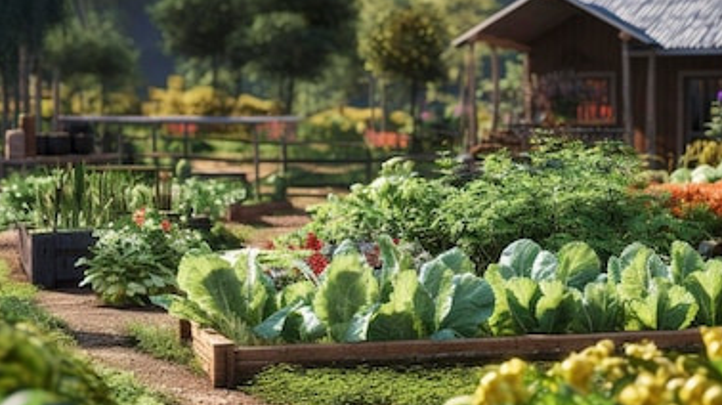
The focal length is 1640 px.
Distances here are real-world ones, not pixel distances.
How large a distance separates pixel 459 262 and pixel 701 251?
185 inches

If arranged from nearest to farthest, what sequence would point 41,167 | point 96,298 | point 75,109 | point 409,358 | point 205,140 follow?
point 409,358 < point 96,298 < point 41,167 < point 205,140 < point 75,109

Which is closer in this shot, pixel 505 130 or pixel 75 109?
pixel 505 130

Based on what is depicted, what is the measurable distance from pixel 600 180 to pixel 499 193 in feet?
2.45

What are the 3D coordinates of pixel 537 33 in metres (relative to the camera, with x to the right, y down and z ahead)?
(3.35, -3.21, 31.14)

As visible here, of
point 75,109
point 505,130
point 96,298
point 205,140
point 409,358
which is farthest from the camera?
point 75,109

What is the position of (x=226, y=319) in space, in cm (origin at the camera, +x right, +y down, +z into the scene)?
(-71, 62, 871)

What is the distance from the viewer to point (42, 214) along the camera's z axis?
48.0 ft

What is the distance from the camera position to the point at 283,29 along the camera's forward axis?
43.9 meters

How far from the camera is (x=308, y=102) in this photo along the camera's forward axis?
58.5 metres

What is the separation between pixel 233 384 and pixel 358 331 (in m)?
0.68

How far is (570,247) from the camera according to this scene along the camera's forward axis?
30.6 ft

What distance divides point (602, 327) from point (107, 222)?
22.0ft

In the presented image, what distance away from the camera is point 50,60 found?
154 feet

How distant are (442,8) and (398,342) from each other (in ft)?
168

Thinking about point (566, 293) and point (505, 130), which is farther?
point (505, 130)

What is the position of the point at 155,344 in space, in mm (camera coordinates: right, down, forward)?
(-1196, 831, 9632)

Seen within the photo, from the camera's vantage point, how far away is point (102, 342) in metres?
9.98

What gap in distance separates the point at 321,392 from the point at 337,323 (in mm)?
768

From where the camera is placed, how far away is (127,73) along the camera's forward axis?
50.2m

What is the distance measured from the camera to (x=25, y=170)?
70.8 feet

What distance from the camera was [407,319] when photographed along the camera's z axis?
8425mm

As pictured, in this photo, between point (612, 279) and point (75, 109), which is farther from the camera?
point (75, 109)
